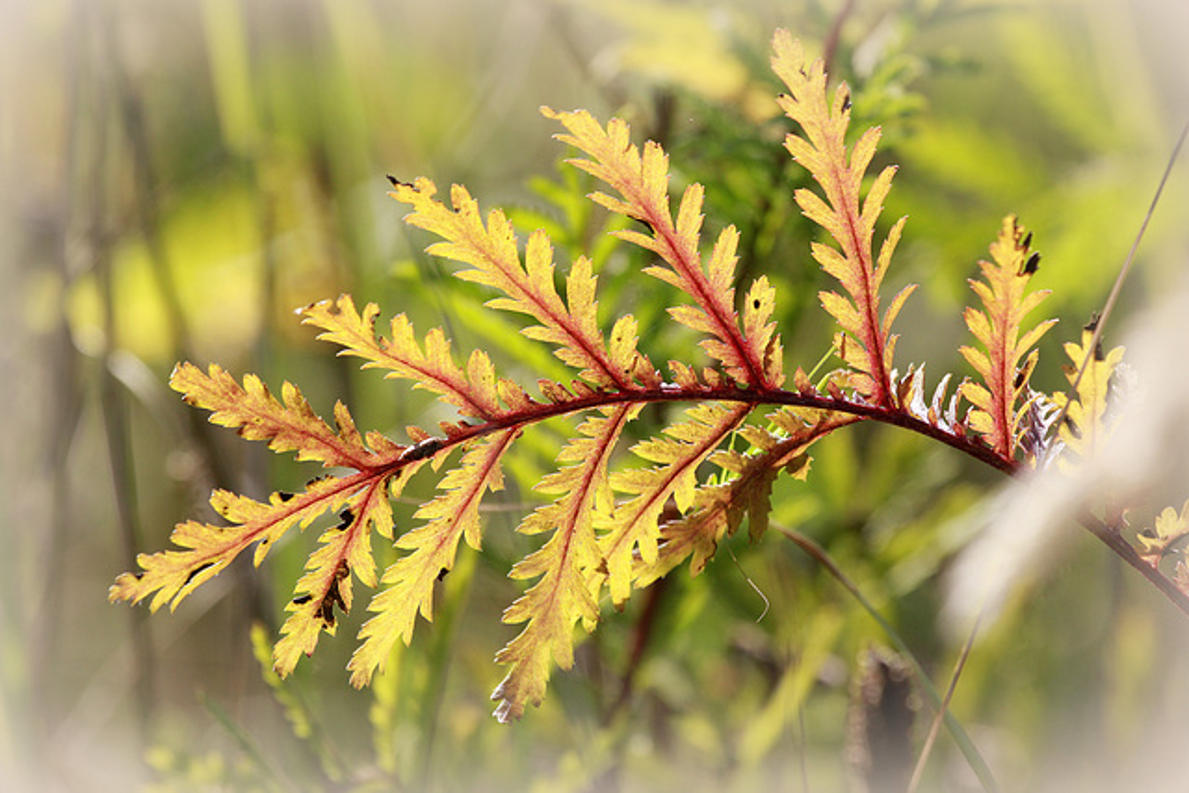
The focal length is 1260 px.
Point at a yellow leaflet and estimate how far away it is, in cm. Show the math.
Location: (844, 216)
Edge pixels: (784, 30), (888, 405)
Apparent span = √((888 - 784)² + (405 - 30)²) = 389 px
Physical span ≈ 4.1 cm
Depth = focal length × physical span / apparent span = 1260 × 4.1 / 389 = 13.3 cm
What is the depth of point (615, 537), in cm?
13.1
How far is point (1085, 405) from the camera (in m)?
0.14
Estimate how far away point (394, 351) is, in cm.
12.9
